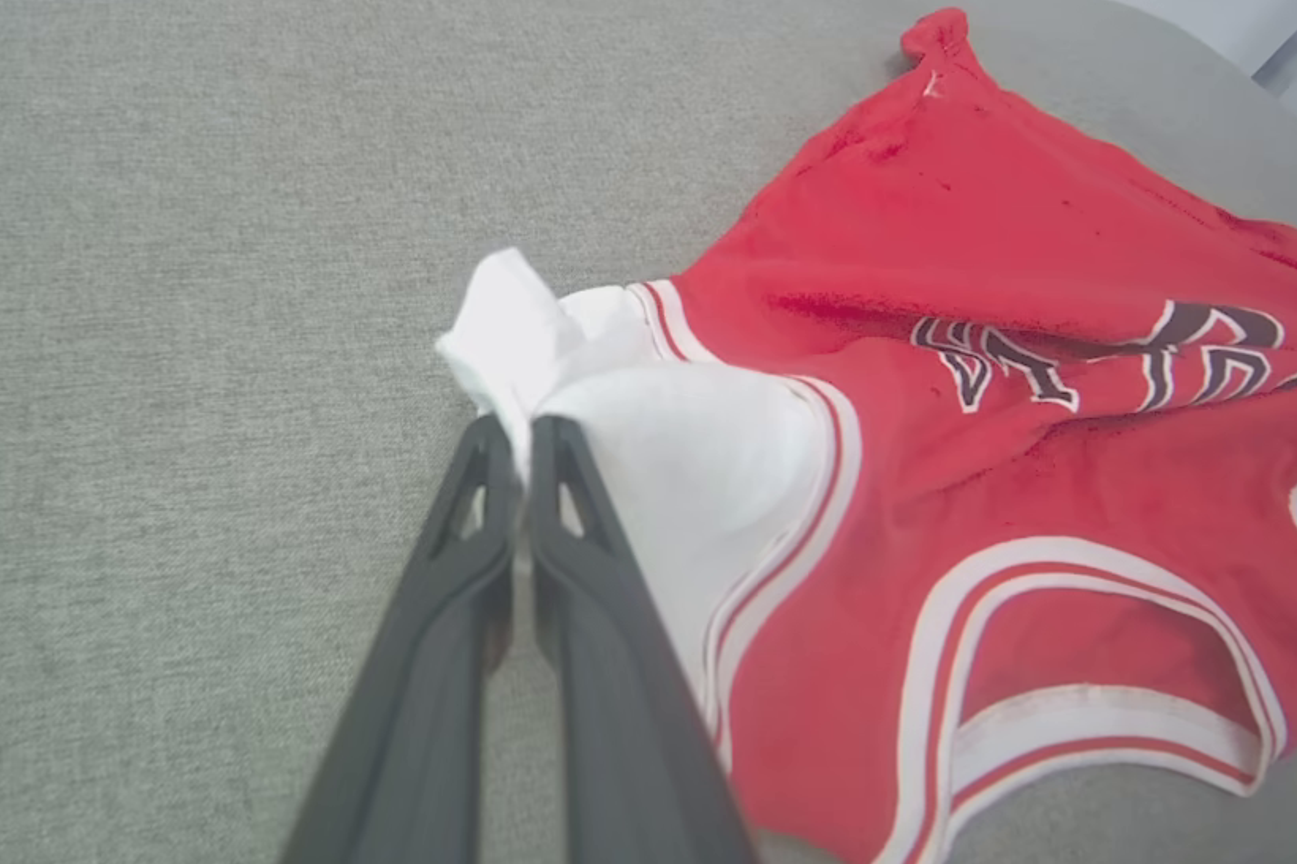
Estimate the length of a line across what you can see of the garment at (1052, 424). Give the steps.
Physical span ≈ 26.7 cm
Opposite edges: (847, 114), (1273, 760)
Apparent span = √((1273 - 847)² + (760 - 114)²) = 774 px
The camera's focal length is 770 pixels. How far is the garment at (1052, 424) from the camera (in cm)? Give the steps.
Depth = focal length · physical span / apparent span = 770 · 26.7 / 774 = 26.6 cm
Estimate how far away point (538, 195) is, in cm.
27.2
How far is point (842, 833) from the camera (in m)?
0.181
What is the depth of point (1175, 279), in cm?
30.9
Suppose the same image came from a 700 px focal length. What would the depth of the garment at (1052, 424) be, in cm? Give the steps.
Depth = focal length · physical span / apparent span = 700 · 26.7 / 774 = 24.1 cm
